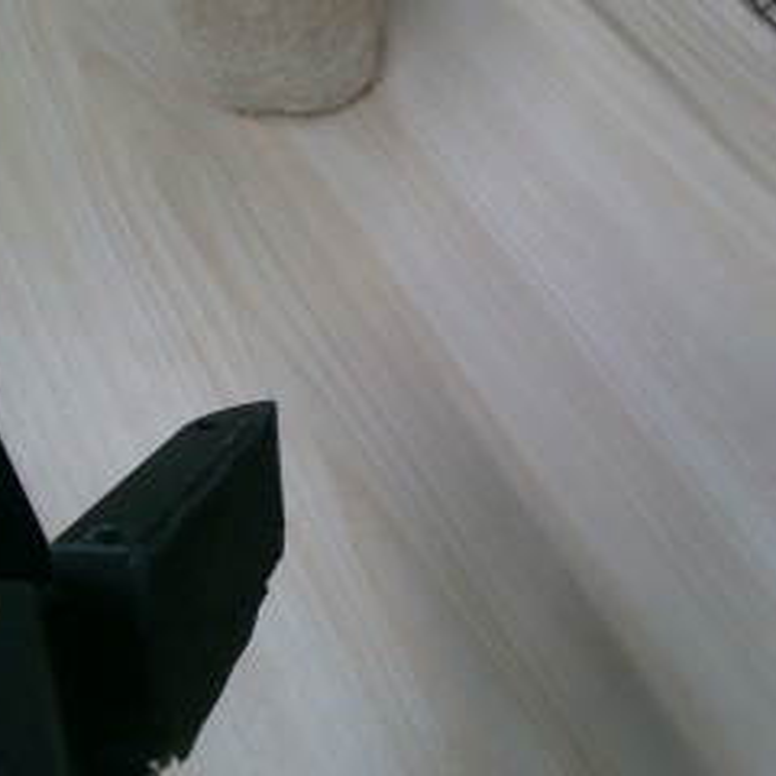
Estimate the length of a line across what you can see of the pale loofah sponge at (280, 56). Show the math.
Actual size ~ 5.0 cm
Edges: (192, 56), (376, 56)
Size in pixels = 376 - 192 = 184 px
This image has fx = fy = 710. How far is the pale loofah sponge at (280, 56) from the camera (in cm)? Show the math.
Distance from the camera = focal length * actual size / size in pixels = 710 * 5.0 / 184 = 19.3 cm
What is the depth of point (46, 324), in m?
0.191
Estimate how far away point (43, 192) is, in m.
0.204
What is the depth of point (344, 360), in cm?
18.3
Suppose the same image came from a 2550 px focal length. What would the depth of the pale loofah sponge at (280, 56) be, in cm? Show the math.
Distance from the camera = focal length * actual size / size in pixels = 2550 * 5.0 / 184 = 69.3 cm
